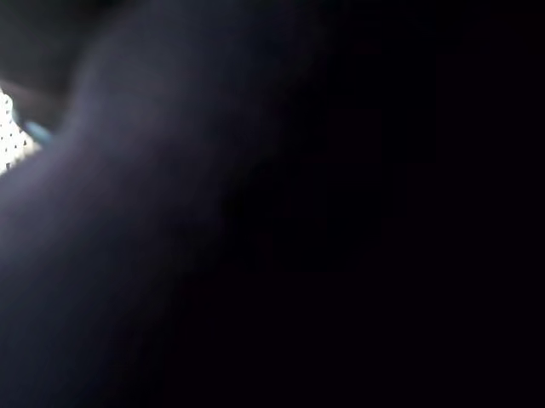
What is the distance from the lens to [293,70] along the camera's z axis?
65 millimetres

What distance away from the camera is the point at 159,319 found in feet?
0.179

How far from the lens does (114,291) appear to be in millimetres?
53

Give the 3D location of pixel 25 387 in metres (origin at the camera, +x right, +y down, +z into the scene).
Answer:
(-0.036, 0.026, 0.040)

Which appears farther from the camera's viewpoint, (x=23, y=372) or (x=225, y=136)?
(x=225, y=136)

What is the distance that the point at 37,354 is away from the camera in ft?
0.141

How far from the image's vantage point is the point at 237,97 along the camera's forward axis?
0.204 feet

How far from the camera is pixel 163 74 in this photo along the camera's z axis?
0.059m

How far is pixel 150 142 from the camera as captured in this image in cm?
5.8

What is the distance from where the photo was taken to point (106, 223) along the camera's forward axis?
5.4cm

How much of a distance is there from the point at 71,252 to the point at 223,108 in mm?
43

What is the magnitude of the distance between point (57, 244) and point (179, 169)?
0.087ft

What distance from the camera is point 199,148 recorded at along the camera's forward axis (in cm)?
5.9

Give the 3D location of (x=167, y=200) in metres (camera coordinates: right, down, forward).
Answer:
(-0.020, -0.004, 0.057)

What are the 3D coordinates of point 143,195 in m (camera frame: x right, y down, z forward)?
(-0.024, -0.004, 0.056)

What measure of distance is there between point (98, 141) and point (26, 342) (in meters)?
0.039
